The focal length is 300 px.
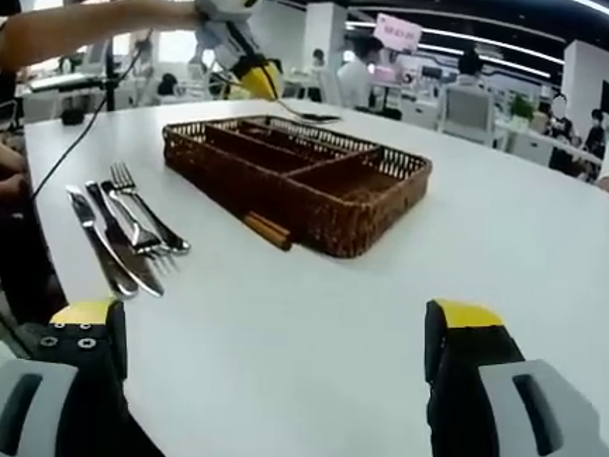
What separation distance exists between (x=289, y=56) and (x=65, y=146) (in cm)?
565.3

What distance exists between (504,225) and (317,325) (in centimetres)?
34.5

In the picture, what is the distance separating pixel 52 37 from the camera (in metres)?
0.21

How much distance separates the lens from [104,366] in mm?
68

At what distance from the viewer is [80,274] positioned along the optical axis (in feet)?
0.61

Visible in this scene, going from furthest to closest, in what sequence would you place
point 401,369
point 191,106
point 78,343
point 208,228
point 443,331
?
point 191,106 > point 208,228 > point 401,369 > point 443,331 > point 78,343

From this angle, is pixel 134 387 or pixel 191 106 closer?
pixel 134 387

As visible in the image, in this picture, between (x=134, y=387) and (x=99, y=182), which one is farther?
(x=99, y=182)

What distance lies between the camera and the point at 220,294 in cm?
20.9

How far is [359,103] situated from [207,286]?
202.2 centimetres

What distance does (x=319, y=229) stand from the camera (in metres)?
0.27

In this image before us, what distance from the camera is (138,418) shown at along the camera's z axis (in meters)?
0.11

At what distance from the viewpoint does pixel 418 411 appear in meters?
0.14

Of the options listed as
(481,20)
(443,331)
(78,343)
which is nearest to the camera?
(78,343)

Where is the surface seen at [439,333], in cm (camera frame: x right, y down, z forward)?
(5.1, 4.1, 10.0)

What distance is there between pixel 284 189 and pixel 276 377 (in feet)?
0.58

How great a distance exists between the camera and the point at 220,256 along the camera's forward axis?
0.25m

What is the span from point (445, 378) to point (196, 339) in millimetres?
144

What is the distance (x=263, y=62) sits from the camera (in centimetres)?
34.5

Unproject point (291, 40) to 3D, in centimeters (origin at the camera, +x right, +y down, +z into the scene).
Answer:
(-16.2, -363.5, 497.1)

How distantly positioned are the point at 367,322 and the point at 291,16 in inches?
241.96

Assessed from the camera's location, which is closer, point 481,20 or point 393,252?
point 393,252

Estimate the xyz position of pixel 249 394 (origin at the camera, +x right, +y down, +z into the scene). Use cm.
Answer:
(-2.6, 9.2, 14.3)
